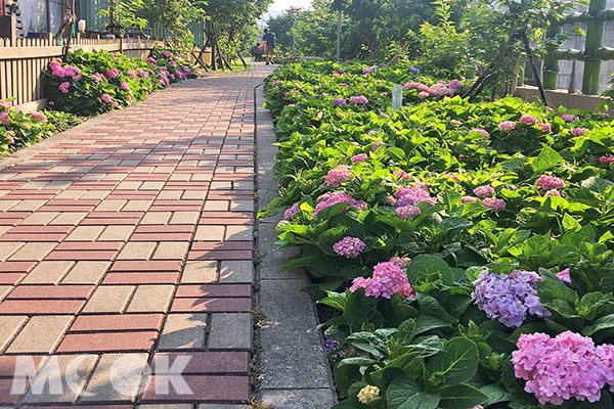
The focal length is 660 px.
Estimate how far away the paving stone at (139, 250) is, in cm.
343.9
